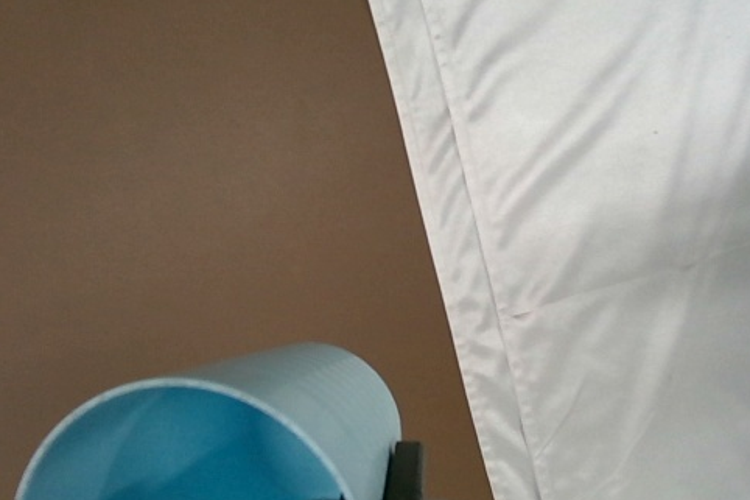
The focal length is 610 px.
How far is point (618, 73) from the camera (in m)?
0.485
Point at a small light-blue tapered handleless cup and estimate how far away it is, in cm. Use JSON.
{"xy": [212, 469], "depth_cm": 18.7}
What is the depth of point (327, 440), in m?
0.126
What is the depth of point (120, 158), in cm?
52.6
